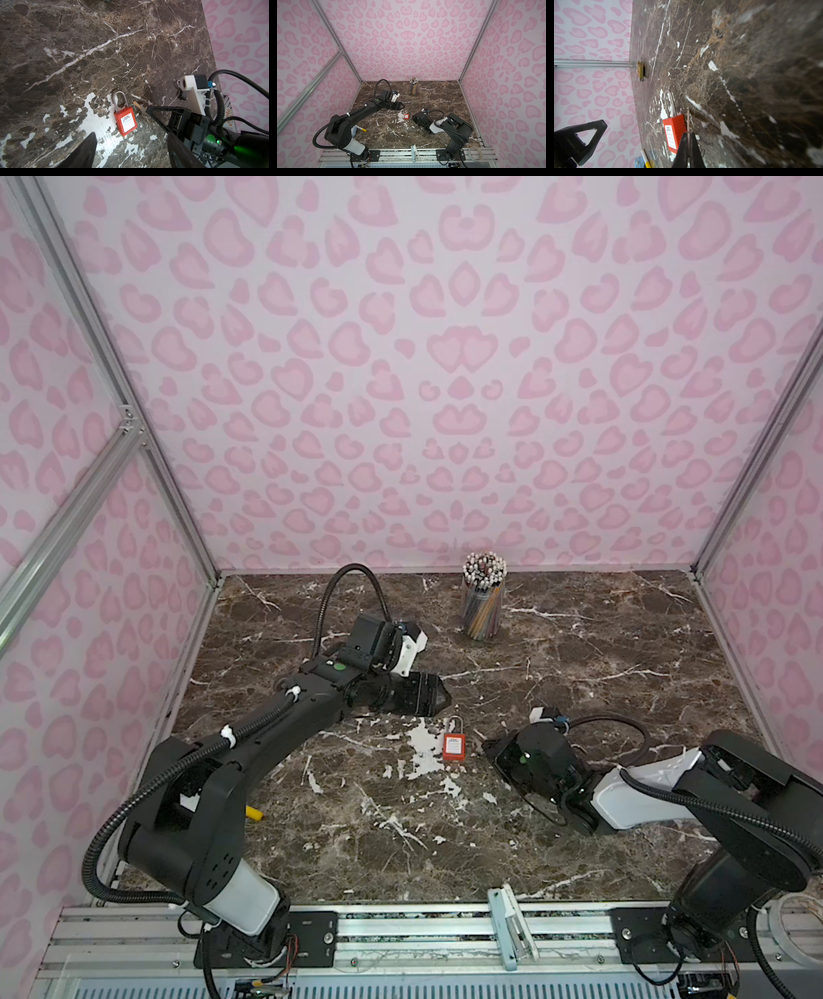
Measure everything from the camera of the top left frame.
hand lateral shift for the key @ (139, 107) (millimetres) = right by 24
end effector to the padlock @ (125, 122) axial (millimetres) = 83
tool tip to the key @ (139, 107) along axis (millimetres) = 130
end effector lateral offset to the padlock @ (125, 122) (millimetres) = left by 9
